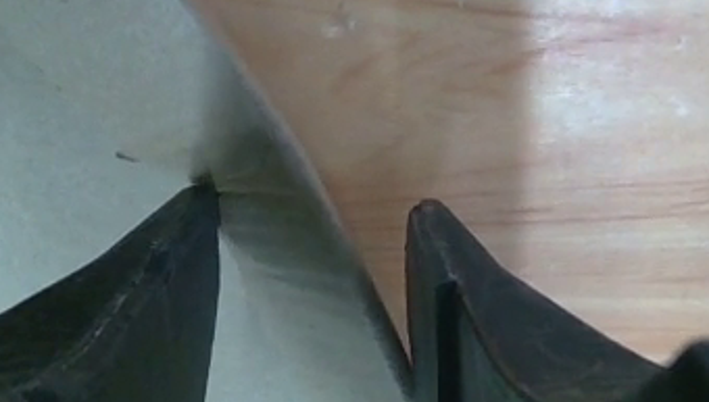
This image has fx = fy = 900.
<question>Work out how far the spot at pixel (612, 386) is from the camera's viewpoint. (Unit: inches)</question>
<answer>I'd say 2.8 inches.</answer>
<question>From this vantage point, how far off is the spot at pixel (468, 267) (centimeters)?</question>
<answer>Estimated at 10.8 centimeters.</answer>
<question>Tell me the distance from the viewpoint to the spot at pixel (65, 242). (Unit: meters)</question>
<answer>0.160 meters.</answer>
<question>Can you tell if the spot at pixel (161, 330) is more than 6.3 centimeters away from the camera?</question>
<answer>yes</answer>
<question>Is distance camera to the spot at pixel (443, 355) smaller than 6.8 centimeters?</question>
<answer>no</answer>
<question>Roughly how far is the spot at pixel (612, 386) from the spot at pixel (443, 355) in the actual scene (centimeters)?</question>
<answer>The distance is about 1.9 centimeters.</answer>
